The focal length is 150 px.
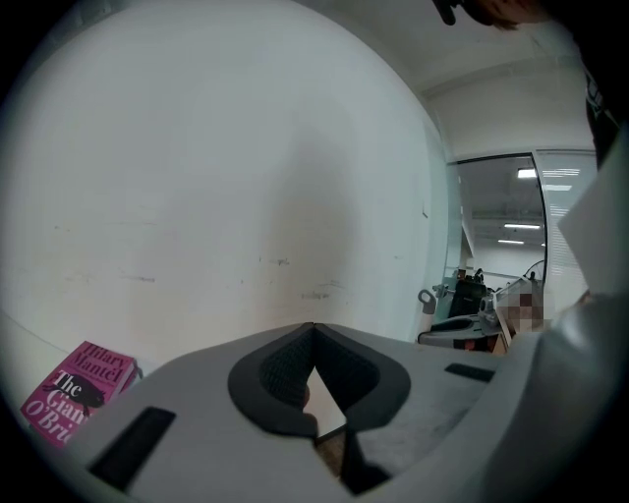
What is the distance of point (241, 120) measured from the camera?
0.795 ft

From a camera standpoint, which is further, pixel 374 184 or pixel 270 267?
pixel 374 184

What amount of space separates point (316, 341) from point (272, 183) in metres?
0.306

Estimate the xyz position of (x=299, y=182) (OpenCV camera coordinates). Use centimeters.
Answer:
(-3.6, -16.3, 32.9)

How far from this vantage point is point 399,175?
0.559 metres

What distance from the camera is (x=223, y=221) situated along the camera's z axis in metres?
0.256

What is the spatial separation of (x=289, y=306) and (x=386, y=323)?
1.623 feet

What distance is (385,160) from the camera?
0.501m

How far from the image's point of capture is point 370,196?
459mm

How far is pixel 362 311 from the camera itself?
0.485 m

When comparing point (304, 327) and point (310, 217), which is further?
point (310, 217)

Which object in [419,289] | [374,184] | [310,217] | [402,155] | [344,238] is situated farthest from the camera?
[419,289]

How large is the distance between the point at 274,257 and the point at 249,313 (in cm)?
13.6

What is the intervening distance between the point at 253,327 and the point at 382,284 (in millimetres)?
468

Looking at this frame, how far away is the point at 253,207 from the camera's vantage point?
0.925 feet

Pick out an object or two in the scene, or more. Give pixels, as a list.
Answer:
- pink book [75,389]

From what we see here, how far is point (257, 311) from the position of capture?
302 millimetres

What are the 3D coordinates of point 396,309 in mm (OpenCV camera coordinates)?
(386, 277, 623)
